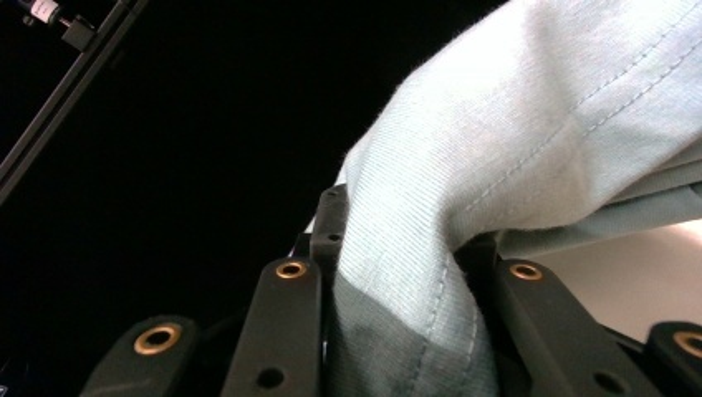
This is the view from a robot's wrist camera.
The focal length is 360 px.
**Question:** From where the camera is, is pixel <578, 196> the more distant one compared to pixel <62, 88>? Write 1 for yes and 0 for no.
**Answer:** 0

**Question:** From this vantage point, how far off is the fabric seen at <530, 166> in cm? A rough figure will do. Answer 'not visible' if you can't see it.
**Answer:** 7

